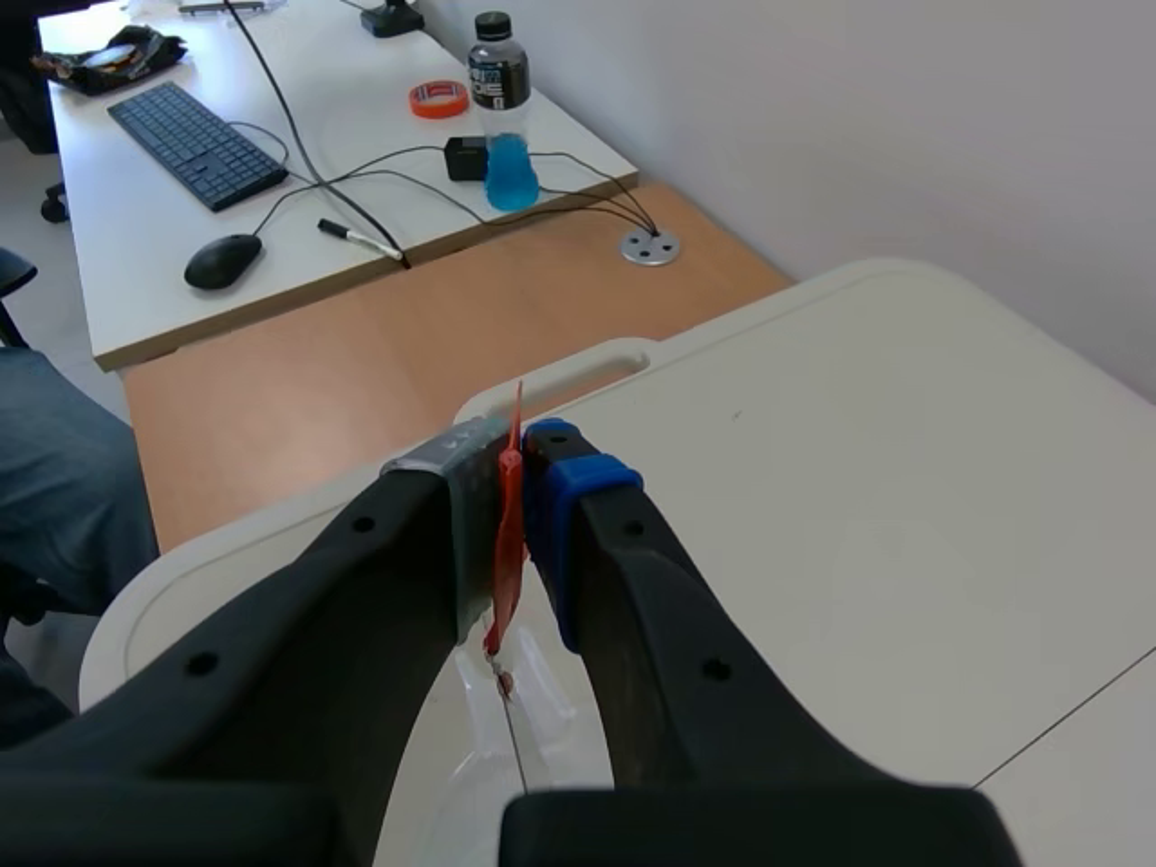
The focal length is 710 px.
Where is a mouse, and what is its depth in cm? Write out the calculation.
Location: (223, 262)
Opposite edges: (207, 244), (240, 277)
Span in pixels = sqrt((240 - 207)**2 + (277 - 244)**2) = 47 px
Physical span ~ 5.7 cm
Depth = focal length * physical span / span in pixels = 710 * 5.7 / 47 = 86.1 cm
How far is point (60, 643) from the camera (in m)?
1.289
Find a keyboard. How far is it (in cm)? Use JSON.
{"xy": [195, 143], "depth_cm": 104.2}
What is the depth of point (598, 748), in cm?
28.7
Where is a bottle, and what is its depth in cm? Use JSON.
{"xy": [501, 109], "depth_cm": 83.2}
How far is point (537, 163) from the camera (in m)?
1.005
